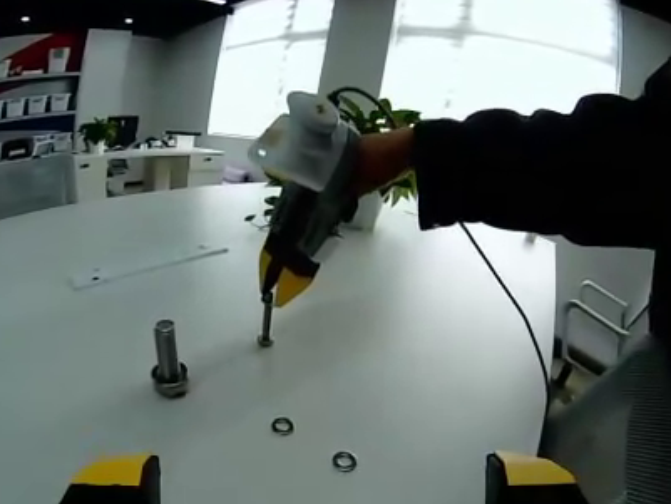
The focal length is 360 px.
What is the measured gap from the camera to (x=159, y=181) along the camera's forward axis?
2.630 m

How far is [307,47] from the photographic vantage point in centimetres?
280.1

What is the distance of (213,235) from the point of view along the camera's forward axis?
706mm

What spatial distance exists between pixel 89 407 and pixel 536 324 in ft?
2.208

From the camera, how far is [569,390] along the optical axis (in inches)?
49.95

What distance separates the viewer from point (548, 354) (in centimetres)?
46.3

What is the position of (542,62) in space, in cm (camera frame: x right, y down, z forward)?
(135.7, -129.3, 179.4)

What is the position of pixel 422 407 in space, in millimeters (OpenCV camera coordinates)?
(87, 149, 313)

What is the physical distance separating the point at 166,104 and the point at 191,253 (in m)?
4.158

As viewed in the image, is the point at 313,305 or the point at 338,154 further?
the point at 313,305

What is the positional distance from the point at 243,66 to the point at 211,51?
1.861 feet

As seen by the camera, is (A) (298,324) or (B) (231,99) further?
(B) (231,99)

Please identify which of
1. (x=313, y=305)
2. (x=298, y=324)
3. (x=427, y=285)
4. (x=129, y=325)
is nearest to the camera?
(x=129, y=325)

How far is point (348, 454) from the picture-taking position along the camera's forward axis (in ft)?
0.798

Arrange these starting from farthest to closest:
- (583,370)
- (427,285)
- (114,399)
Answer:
(583,370) > (427,285) > (114,399)

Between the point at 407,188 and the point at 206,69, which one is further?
the point at 206,69

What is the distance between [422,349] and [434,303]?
0.534 feet

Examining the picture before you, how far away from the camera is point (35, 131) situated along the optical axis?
2.479 metres

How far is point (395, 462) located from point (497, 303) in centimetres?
48.0

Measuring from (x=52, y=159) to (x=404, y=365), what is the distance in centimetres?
103.0

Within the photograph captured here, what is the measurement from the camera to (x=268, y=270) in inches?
13.94

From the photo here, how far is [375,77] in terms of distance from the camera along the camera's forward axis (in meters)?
2.451

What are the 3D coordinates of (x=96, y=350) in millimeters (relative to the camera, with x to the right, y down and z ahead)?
(-244, 93, 290)
